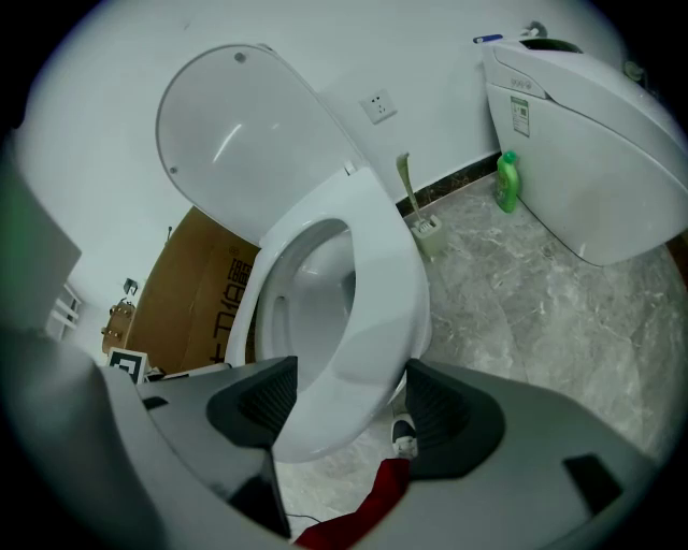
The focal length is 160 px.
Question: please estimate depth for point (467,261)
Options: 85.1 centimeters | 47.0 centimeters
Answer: 47.0 centimeters

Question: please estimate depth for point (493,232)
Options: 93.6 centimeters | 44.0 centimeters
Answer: 44.0 centimeters

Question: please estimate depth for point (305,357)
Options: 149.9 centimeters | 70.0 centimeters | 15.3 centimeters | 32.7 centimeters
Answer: 32.7 centimeters

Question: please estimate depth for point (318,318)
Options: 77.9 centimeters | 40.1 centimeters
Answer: 40.1 centimeters

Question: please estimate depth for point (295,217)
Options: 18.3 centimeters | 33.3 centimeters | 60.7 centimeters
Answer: 33.3 centimeters

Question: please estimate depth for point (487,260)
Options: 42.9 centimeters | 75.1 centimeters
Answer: 42.9 centimeters

